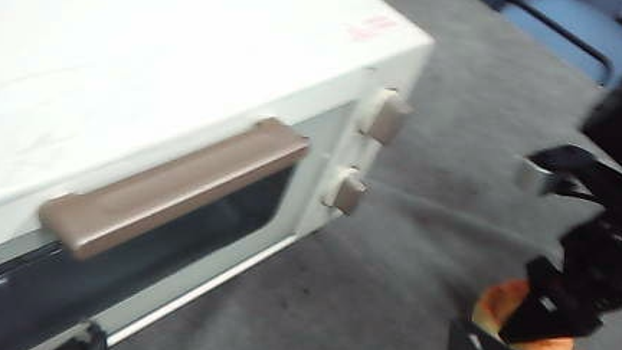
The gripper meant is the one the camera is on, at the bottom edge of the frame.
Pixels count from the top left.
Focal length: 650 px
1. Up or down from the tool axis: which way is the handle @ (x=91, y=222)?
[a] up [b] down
b
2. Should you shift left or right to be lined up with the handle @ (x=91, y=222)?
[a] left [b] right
a
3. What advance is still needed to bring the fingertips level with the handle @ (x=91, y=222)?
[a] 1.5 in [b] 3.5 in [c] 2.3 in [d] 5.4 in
d
